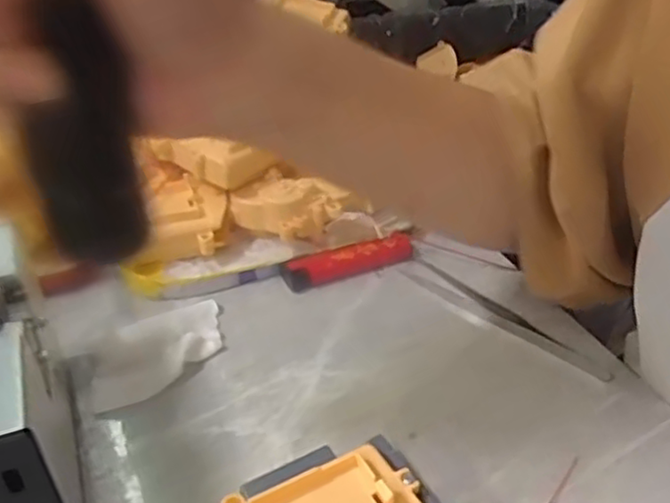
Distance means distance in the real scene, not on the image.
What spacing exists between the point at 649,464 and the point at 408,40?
83.7cm

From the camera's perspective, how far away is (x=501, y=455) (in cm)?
29.2

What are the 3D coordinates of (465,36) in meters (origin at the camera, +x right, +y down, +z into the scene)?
(0.202, -0.323, 1.050)

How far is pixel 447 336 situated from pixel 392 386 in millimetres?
45

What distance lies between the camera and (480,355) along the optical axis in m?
0.34

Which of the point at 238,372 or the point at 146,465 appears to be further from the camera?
the point at 238,372

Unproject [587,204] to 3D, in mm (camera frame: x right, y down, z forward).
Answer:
(110, -20, 291)

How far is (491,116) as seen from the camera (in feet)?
0.96

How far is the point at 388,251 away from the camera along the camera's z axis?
40.9 centimetres

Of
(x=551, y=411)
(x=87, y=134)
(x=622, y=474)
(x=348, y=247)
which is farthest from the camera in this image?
(x=348, y=247)

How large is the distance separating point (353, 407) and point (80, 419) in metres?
0.13

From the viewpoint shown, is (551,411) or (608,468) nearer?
(608,468)

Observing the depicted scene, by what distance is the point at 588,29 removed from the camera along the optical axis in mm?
249

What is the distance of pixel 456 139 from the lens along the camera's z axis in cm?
28.5

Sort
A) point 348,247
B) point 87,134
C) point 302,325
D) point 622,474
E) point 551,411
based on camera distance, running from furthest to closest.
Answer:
point 348,247, point 302,325, point 551,411, point 622,474, point 87,134

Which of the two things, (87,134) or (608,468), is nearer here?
(87,134)

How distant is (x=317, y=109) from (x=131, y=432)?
0.561 feet

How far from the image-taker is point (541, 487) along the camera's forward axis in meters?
0.28

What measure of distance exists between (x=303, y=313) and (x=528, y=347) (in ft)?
0.40

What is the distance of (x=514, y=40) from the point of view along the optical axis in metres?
1.09

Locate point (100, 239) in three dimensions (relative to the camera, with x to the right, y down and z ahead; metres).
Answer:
(-0.073, -0.003, 0.219)

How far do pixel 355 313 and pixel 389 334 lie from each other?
0.96 inches

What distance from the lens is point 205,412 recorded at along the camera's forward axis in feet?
1.04
